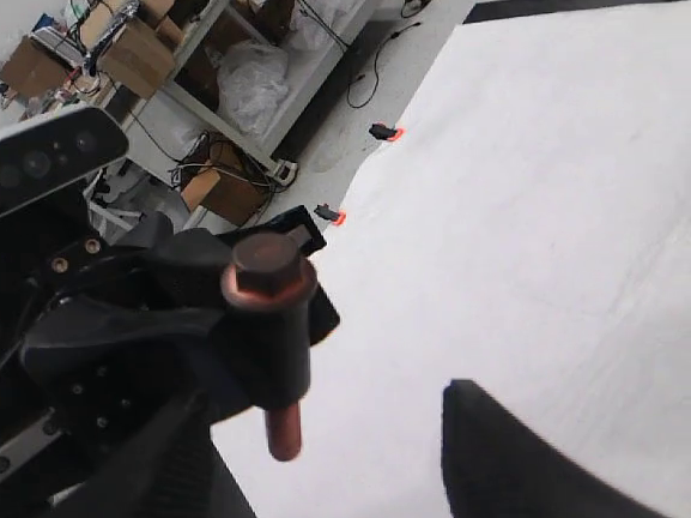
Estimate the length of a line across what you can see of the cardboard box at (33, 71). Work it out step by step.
True span ≈ 27.5 cm
Opposite edges: (17, 93), (48, 53)
Apparent span = √((48 - 17)² + (93 - 53)²) = 51 px
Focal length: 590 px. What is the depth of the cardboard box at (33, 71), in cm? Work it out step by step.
Distance = focal length · true span / apparent span = 590 · 27.5 / 51 = 318.1 cm
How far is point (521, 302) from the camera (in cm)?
46.3
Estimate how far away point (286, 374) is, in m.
0.13
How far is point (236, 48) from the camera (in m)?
2.48
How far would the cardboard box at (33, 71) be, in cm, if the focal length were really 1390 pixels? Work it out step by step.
Distance = focal length · true span / apparent span = 1390 · 27.5 / 51 = 749.5 cm
